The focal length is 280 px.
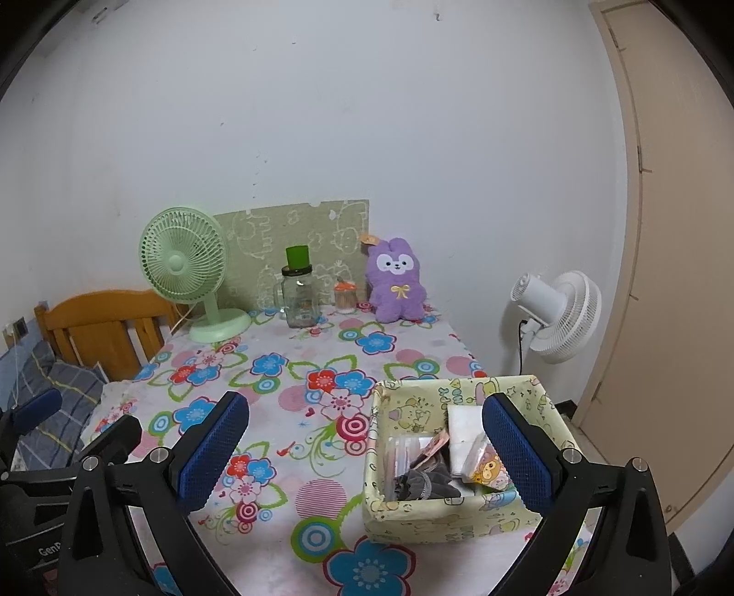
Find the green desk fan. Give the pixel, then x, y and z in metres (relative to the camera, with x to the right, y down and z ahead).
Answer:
(184, 262), at (-0.364, -0.106, 0.480)

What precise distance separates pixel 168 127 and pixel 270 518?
0.933 m

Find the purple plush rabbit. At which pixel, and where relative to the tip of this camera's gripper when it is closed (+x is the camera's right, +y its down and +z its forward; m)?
(396,281), offset (0.072, -0.115, 0.530)

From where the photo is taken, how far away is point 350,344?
1.913 ft

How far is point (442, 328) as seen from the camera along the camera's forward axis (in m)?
0.631

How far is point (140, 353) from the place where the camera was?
0.769 meters

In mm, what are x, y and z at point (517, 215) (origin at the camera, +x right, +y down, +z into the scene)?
(469, -304, 743)

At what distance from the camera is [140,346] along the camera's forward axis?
75.9 centimetres

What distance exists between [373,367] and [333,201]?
17.35 inches

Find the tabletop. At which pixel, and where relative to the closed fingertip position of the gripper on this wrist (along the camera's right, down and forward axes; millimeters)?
(285,440), offset (-109, 134, 216)

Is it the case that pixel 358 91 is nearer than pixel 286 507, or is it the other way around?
pixel 286 507

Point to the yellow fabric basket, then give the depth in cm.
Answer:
[413,518], 16.2 cm

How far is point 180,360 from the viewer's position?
0.527m

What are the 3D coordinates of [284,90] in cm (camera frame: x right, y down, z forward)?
(-21.0, -58.9, 54.6)

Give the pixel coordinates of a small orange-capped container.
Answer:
(345, 296)

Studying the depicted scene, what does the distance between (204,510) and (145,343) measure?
76.5cm

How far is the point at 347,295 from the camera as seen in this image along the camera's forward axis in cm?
70.4

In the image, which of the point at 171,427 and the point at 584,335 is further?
the point at 584,335

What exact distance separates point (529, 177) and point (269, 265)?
824 mm

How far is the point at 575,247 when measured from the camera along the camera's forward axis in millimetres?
797

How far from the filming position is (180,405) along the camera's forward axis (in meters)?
0.397

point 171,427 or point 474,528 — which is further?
point 171,427
